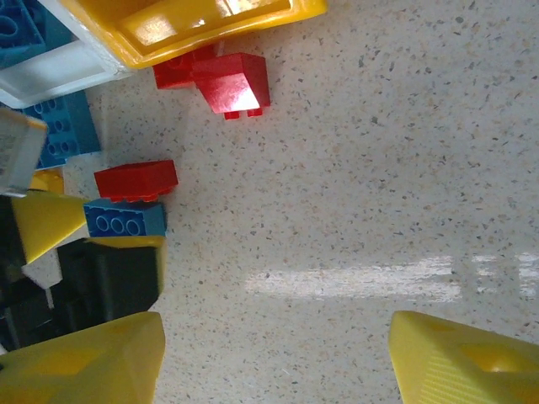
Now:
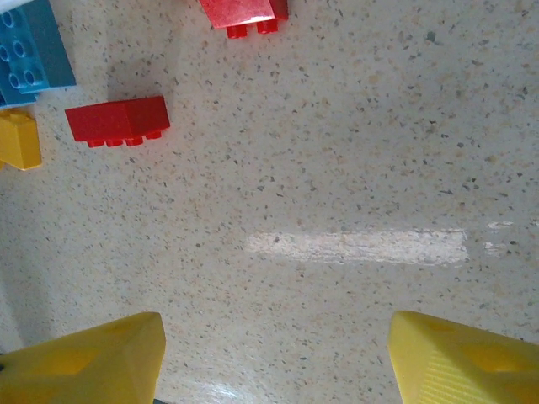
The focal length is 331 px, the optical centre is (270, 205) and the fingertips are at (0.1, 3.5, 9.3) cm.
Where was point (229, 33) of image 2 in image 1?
[226, 115]
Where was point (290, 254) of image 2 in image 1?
[279, 288]
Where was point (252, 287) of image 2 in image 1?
[248, 318]
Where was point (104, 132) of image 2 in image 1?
[125, 189]
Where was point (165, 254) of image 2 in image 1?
[171, 291]
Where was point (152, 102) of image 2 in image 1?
[164, 164]
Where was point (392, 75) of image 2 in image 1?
[349, 146]
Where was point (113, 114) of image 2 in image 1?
[134, 176]
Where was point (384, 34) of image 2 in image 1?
[341, 117]
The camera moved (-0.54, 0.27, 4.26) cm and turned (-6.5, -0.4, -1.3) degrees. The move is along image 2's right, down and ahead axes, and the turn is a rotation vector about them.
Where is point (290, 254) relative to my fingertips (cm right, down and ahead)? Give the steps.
Same point in image 1: (279, 288)
Lens distortion: small, but the parallax is too slight for a reliable depth
Estimated depth ~ 20.5 cm
Right of the camera = (x - centre x) * depth / focal length = (290 - 270) * 20.5 / 331 = 1.2 cm
Down from the camera = (y - centre y) * depth / focal length = (254 - 205) * 20.5 / 331 = 3.0 cm
From the fingertips = (right, down, depth) - fingertips = (1.2, 3.0, 20.5) - (0.1, 3.5, 9.3) = (1.1, -0.5, 11.2) cm
Between the fingers? no
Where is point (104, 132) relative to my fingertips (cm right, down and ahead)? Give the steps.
Same point in image 1: (125, 189)
Lens distortion: small
With the camera's turn undone = (125, 189) rotated by (6.5, 0.4, 1.3) degrees = (127, 148)
Disparity in x = 127 - 104 = 23 px
Pixels from centre = 127 - 270 = -143 px
Depth = (focal length * move right - pixels from centre * move ahead) / disparity = (331 * (-0.54) - (-143) * 4.26) / 23 = (-178.74 - (-609.18)) / 23 = 430.44 / 23 = 18.7 cm
Right of the camera = (x - centre x) * depth / focal length = (104 - 270) * 18.7 / 331 = -9.4 cm
Down from the camera = (y - centre y) * depth / focal length = (132 - 205) * 18.7 / 331 = -4.1 cm
From the fingertips = (right, down, depth) - fingertips = (-9.4, -4.1, 18.7) - (0.1, 3.5, 9.3) = (-9.5, -7.6, 9.4) cm
Between the fingers? no
